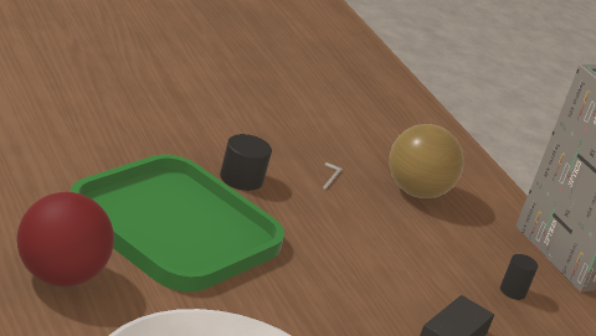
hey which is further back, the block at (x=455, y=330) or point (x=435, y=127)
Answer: Point (x=435, y=127).
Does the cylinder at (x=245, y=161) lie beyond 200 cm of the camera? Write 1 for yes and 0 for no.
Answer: 0
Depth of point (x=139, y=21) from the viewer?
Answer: 129.0 cm.
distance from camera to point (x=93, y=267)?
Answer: 86.2 cm.
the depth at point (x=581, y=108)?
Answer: 103.2 cm.
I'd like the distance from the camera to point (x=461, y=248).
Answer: 105.9 cm.
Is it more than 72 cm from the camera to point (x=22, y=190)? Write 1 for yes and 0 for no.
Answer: 1
